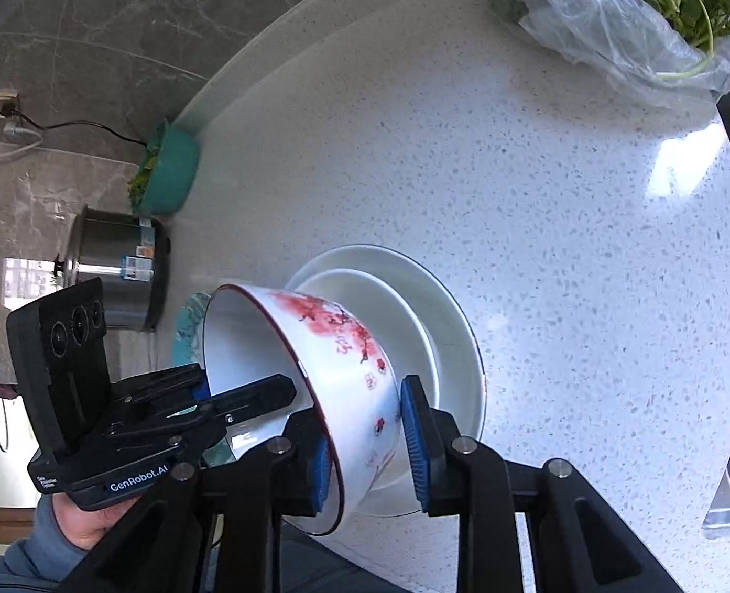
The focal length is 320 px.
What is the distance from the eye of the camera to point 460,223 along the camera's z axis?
0.200 m

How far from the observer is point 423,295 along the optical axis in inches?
6.31

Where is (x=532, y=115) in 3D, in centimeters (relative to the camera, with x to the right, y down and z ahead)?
(11.1, -12.1, 17.0)

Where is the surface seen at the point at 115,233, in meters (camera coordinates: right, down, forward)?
(-0.451, -0.115, 0.448)

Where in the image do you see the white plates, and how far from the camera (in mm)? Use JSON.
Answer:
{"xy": [450, 317], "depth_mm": 149}

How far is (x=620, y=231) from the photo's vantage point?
0.140 m

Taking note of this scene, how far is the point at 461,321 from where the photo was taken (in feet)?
0.475

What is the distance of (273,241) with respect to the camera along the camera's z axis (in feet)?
1.062

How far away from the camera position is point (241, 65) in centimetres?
35.1

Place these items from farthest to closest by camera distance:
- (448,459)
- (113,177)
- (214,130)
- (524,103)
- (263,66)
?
(113,177) > (214,130) > (263,66) > (524,103) > (448,459)

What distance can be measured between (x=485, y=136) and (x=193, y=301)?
14.27 inches

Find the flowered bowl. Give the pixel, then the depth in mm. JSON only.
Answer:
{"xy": [335, 359], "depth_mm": 106}

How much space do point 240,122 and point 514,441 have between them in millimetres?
505

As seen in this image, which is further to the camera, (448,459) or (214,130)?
(214,130)

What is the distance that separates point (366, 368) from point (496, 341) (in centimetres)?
10.3

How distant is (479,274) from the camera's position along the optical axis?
0.628ft

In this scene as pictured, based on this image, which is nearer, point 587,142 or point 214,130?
point 587,142

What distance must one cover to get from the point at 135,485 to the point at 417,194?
24.8 cm

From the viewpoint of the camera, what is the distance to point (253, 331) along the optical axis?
160 mm
